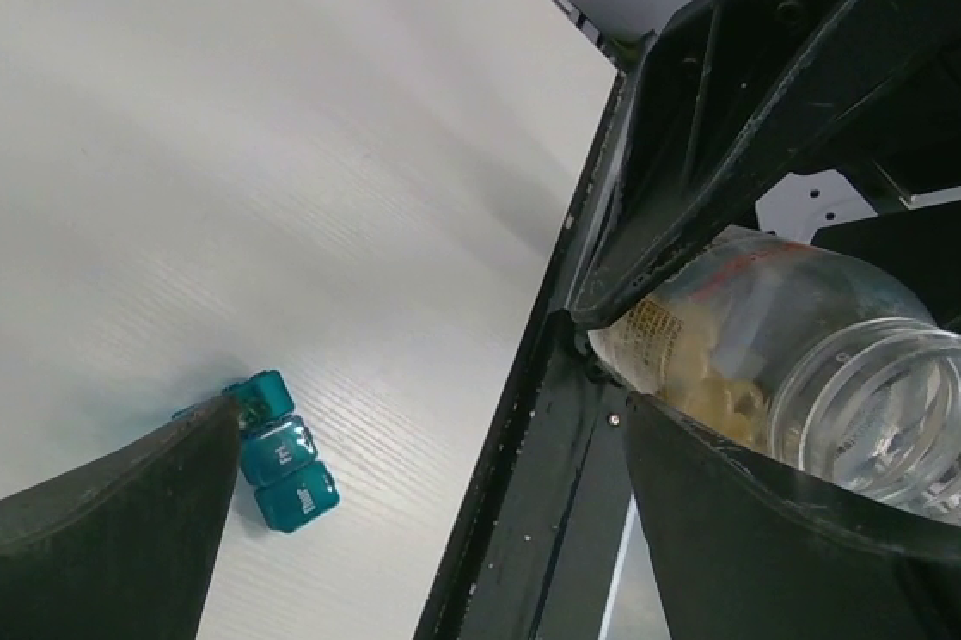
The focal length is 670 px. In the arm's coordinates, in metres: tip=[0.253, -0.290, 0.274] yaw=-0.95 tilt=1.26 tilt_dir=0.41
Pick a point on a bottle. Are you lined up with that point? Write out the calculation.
Bottle: at (788, 344)
Going straight down, the gripper lands at: (172, 491)
Gap right in the picture ≈ 0.046 m
Gap up in the picture ≈ 0.008 m
Picture right, in the arm's axes = (cos(yaw), sin(yaw)) = (cos(-0.95), sin(-0.95)) = (0.582, -0.813)
Picture up, in the arm's axes = (-sin(yaw), cos(yaw)) = (0.813, 0.582)
Move = gap right * picture right + gap up * picture up = 0.046 * (0.582, -0.813) + 0.008 * (0.813, 0.582) = (0.033, -0.033) m
Target = tip + move = (0.253, -0.290) + (0.033, -0.033) = (0.286, -0.323) m
Length of the move = sqrt(0.033^2 + (-0.033)^2) = 0.047 m
Lined up (within 0.02 m)? 0.047 >= 0.02, so no
